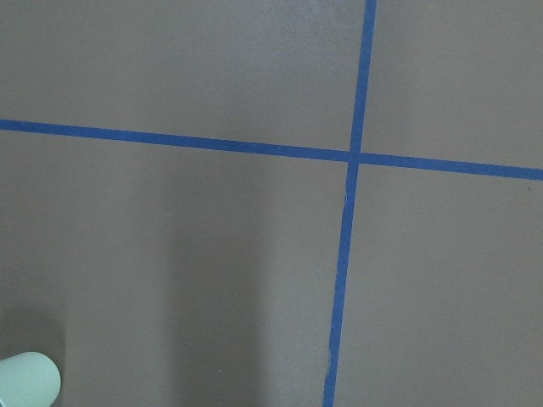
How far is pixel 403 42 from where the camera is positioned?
1.184 ft

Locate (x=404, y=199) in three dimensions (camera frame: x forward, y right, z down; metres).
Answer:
(0.363, 0.123, -0.002)

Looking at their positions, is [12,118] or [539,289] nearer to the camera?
[539,289]

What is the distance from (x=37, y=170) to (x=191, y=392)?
0.261 meters

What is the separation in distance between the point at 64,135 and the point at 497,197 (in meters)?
0.414

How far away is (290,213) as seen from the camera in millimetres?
369

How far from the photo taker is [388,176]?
0.364 metres

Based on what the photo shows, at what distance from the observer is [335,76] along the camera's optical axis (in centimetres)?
36.5

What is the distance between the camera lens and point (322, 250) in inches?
14.46

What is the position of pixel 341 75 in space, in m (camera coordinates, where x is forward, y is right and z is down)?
(0.365, 0.065, -0.118)

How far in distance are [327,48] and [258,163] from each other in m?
0.125

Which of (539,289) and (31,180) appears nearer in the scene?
(539,289)

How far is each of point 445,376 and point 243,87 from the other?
1.080ft

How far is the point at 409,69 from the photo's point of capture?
361mm

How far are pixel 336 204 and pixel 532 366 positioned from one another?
0.235m

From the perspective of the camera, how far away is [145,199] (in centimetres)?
37.6

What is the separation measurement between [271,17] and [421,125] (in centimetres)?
17.3

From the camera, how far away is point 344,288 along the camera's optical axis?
0.367m

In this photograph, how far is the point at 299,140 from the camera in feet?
1.206

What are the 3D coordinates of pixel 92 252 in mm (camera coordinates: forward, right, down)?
(379, -173, 49)
